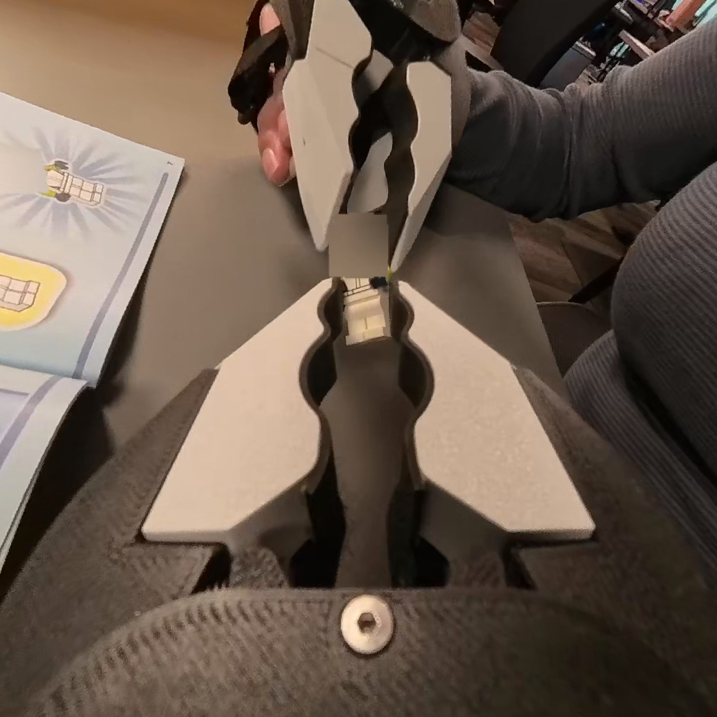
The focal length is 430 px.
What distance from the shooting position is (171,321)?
0.174m

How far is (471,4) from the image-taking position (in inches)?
44.43

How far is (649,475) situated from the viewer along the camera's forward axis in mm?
238

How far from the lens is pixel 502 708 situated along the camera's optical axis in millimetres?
46

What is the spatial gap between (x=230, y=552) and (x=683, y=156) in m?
0.382

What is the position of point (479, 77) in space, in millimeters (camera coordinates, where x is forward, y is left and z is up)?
(289, -86, 200)

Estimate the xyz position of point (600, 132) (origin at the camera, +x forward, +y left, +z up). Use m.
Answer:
(0.317, -0.188, 0.177)

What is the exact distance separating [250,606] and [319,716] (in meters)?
0.014

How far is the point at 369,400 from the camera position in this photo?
0.197 m

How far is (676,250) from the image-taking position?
22.8 cm

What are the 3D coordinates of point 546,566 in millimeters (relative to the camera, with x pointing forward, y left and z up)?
(61, -26, -28)

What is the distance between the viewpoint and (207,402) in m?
0.088

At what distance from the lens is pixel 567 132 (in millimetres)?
323

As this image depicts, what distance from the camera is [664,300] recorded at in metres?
0.230
